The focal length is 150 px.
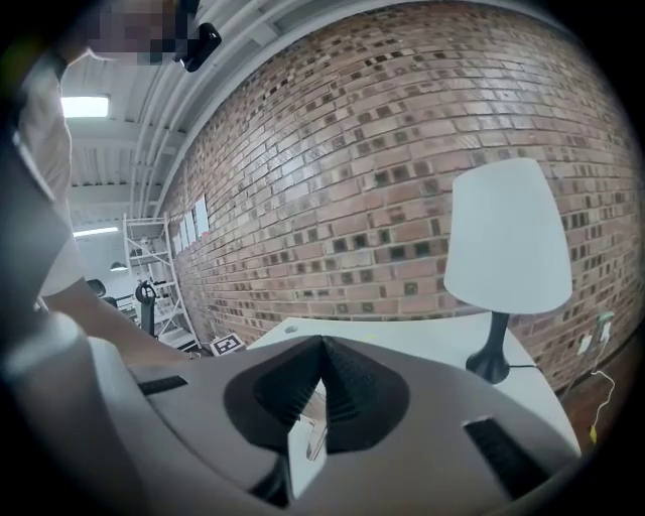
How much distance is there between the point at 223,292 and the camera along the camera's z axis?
0.952 m

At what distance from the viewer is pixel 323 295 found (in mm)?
579

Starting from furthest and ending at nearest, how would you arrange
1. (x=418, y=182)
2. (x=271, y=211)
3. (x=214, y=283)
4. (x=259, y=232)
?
(x=214, y=283), (x=259, y=232), (x=271, y=211), (x=418, y=182)

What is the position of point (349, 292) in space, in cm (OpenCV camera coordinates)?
(10.5, 13.1, 52.8)

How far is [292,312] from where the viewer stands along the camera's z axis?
0.668m

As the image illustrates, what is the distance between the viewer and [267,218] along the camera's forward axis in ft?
2.127

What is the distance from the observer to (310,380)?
8.4cm

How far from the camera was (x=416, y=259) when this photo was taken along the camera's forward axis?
1.344 ft

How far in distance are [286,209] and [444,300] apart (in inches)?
25.66

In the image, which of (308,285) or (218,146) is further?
(218,146)

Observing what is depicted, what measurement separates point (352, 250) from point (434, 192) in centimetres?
30.9

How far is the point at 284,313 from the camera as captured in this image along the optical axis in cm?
69.3

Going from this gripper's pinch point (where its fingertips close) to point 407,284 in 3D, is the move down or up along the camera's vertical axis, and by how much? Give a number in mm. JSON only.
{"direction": "down", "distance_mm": 36}

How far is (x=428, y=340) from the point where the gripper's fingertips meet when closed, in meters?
0.402

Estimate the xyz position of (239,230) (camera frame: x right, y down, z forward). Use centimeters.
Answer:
(-43.2, -14.0, 75.5)

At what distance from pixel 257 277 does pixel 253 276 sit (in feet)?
0.106

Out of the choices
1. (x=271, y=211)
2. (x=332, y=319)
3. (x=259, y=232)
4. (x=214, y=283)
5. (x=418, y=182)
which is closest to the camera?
(x=418, y=182)

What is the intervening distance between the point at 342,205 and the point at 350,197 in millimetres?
38

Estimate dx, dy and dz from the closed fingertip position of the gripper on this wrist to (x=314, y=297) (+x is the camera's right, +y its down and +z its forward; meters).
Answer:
(-0.012, 0.115, 0.492)

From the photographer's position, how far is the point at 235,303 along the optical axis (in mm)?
896

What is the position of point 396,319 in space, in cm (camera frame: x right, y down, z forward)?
(26.1, 21.7, 46.1)

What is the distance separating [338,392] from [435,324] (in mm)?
457

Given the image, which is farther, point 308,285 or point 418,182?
point 308,285

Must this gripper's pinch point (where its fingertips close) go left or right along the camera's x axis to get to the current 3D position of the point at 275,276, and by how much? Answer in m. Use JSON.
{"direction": "left", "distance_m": 0.196}

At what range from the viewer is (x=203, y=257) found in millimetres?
1037

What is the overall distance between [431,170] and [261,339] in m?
0.797
